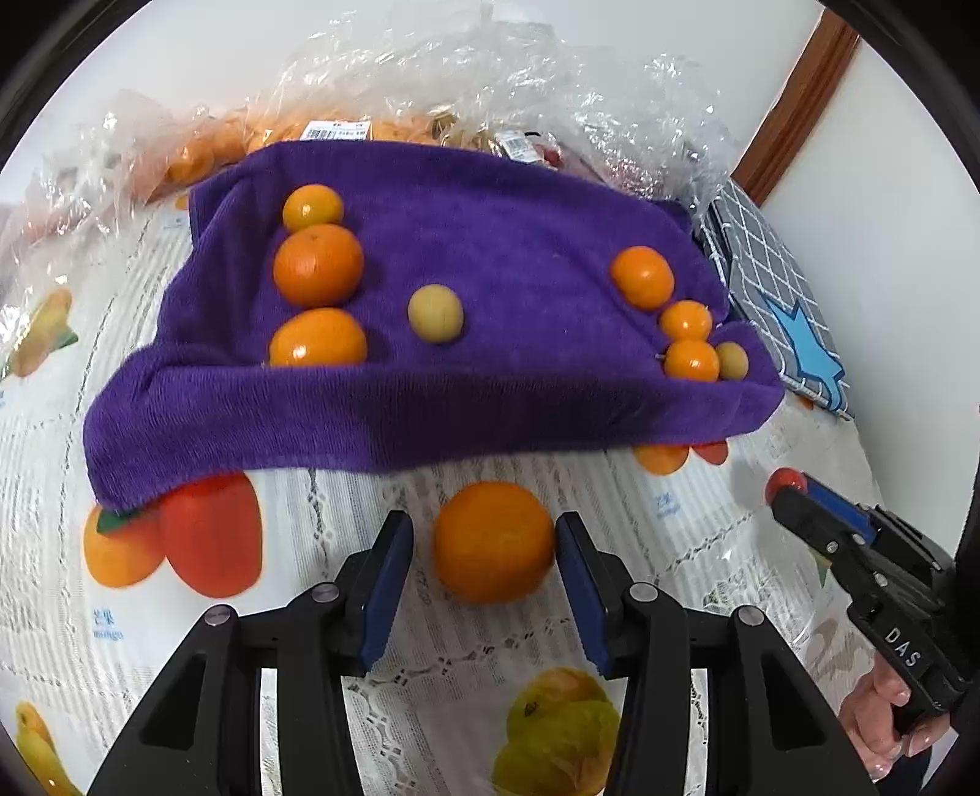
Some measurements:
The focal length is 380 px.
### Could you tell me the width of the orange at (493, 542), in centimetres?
Approximately 3.7 cm

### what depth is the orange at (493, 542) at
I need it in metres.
Approximately 0.102 m

